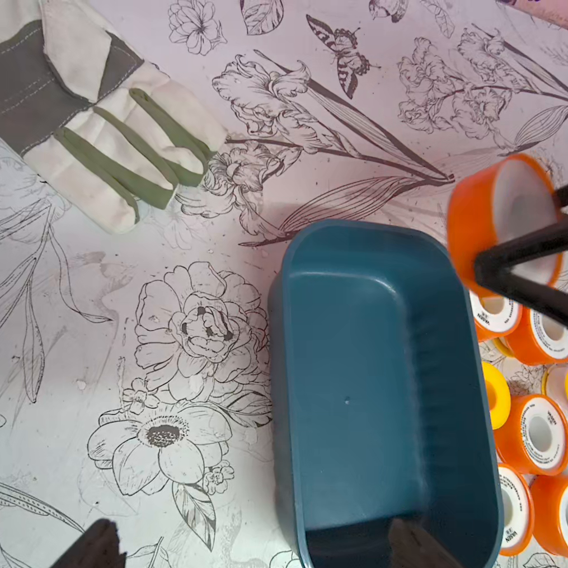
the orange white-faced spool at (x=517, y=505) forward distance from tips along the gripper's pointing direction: 17.3 cm
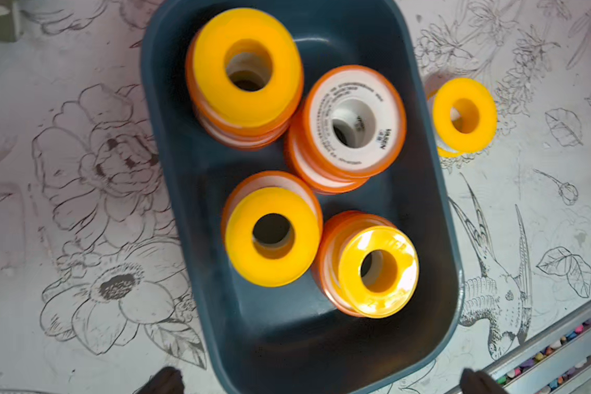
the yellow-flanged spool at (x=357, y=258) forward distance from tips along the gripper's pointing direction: 12.6 cm
